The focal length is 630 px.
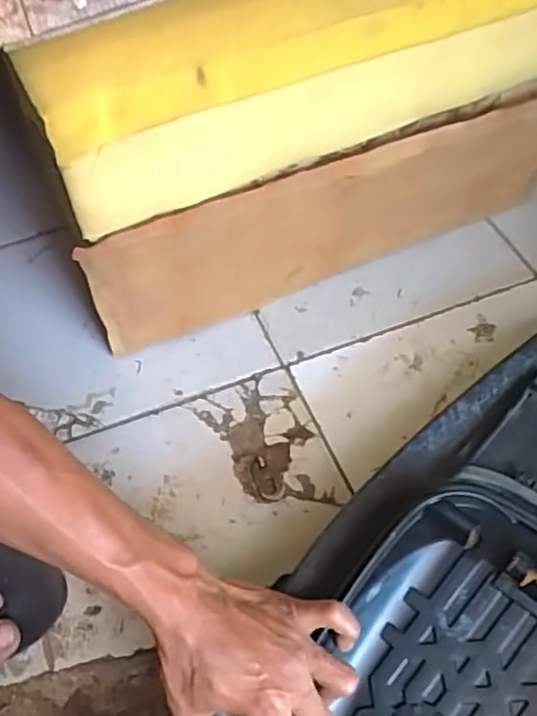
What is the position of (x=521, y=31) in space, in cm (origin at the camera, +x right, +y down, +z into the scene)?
(21.0, -27.1, 58.8)

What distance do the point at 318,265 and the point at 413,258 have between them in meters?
0.132

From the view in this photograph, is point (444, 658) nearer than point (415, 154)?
Yes

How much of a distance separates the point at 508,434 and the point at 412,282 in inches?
9.13

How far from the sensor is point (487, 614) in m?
0.443

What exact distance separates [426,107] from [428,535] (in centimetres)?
37.3

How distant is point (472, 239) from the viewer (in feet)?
2.480

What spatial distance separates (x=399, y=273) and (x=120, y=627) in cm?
46.7

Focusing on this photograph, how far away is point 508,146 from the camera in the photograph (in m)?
0.651

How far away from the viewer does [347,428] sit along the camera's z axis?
2.008 ft

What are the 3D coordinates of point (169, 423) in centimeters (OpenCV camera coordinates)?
(-9.8, 6.6, 61.2)

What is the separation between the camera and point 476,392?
22.04 inches

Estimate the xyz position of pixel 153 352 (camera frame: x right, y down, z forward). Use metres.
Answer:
(-0.122, -0.003, 0.657)

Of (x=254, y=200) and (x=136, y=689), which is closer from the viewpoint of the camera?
(x=136, y=689)

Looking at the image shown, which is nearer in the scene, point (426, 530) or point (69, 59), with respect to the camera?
point (69, 59)

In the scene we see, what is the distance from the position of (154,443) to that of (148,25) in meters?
0.345

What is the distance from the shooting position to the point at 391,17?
0.506 meters

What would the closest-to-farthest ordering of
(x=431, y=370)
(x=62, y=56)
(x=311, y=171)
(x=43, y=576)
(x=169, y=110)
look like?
(x=62, y=56) < (x=169, y=110) < (x=43, y=576) < (x=311, y=171) < (x=431, y=370)

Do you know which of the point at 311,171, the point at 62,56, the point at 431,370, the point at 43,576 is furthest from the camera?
the point at 431,370

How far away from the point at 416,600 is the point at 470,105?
44.4 cm

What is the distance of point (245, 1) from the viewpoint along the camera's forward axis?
44.6cm

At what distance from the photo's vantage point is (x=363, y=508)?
0.490m

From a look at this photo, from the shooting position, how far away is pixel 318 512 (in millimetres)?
565
